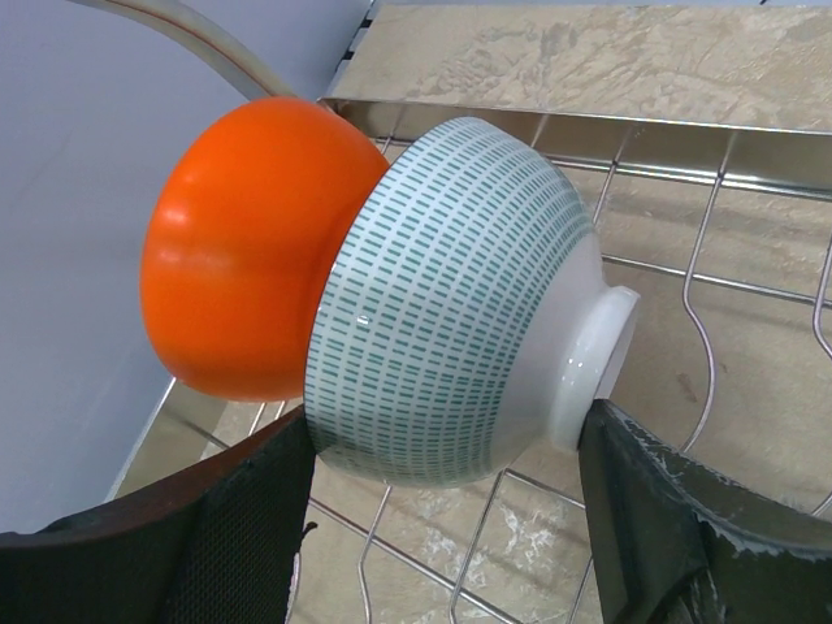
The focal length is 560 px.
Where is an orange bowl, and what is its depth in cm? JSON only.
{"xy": [271, 182], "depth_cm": 16.0}
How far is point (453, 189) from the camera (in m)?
0.12
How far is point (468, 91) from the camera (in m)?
0.33
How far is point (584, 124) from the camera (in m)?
0.28
